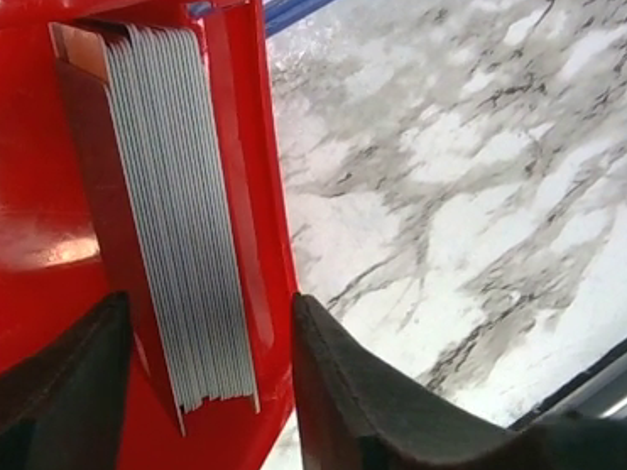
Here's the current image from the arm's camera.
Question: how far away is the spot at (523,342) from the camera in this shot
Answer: About 256 mm

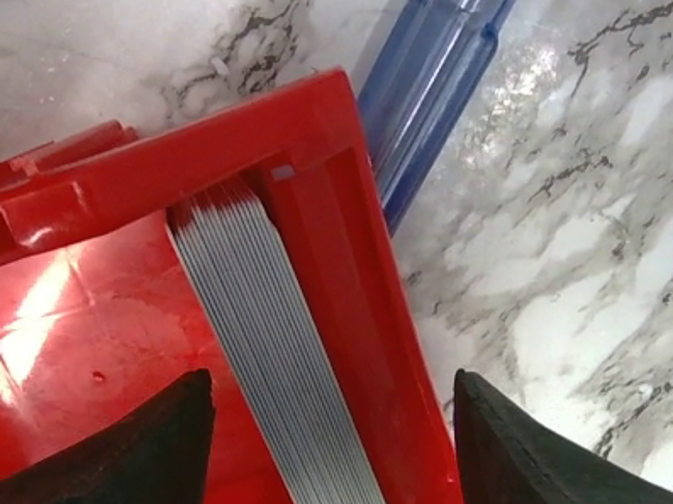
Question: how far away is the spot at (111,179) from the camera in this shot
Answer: About 97 mm

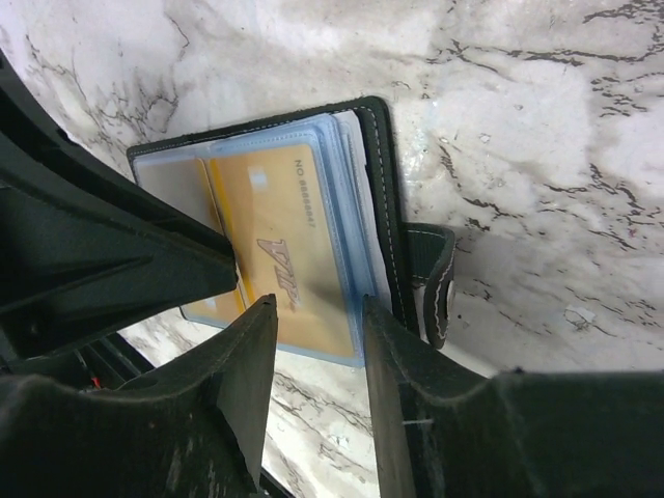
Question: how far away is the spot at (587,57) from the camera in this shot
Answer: About 93 mm

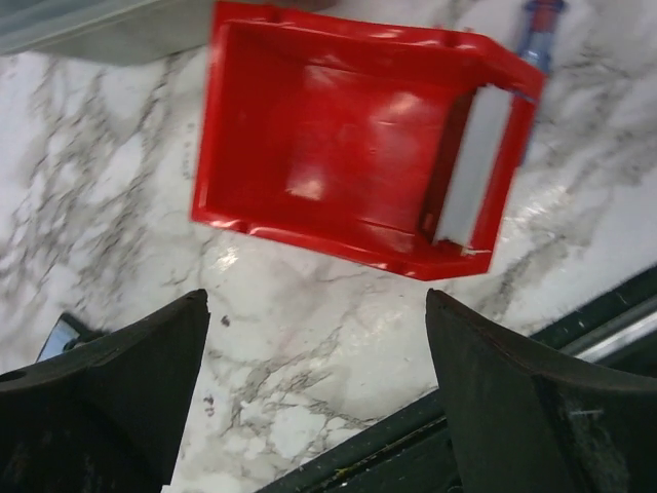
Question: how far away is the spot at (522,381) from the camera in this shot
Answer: About 74 mm

